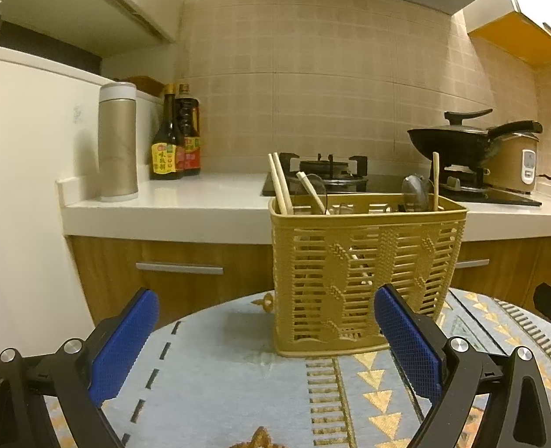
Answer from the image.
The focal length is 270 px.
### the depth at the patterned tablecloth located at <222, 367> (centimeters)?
23.2 cm

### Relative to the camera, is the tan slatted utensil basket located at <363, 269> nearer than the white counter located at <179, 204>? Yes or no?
Yes

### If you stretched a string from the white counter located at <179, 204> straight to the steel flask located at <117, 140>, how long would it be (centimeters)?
16.1 cm

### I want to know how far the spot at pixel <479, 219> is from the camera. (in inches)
14.1 in

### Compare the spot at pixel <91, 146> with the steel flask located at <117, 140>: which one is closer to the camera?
The steel flask located at <117, 140>

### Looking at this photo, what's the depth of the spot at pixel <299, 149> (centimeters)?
91.4 cm

